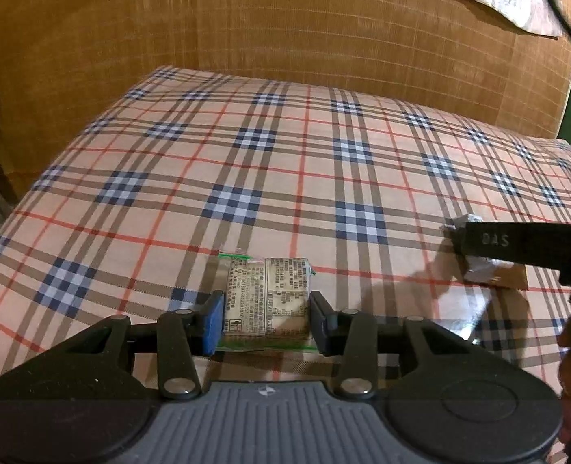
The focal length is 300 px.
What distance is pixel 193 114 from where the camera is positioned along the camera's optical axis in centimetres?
28.7

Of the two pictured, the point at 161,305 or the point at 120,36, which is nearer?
the point at 161,305

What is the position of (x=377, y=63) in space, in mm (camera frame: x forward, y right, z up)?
(496, 180, 320)

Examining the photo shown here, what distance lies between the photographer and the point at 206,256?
170mm

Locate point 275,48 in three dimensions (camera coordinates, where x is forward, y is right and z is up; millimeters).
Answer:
(466, -15, 324)

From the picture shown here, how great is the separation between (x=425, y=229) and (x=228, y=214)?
138 mm

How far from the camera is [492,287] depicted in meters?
0.17

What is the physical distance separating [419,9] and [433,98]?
19.8 centimetres

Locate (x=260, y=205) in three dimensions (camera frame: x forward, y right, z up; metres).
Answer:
(0.203, -0.017, 0.018)

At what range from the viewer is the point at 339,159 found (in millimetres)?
249

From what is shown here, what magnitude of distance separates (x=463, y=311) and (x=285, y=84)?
334 mm

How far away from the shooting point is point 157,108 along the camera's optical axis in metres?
0.29

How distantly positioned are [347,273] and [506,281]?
12.3 cm

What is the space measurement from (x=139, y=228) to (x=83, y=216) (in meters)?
0.05

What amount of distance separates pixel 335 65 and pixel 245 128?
0.33 m

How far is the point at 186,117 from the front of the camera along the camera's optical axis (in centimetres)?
28.3

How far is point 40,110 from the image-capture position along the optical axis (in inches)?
17.88

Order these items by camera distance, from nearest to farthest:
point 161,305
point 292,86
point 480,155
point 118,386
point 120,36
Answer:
1. point 118,386
2. point 161,305
3. point 480,155
4. point 292,86
5. point 120,36

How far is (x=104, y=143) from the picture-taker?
23.7cm

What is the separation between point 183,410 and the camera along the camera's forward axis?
2.03 inches

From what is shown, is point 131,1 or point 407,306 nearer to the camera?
point 407,306

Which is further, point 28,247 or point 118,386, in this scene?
point 28,247

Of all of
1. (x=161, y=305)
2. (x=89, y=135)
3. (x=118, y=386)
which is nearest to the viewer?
(x=118, y=386)
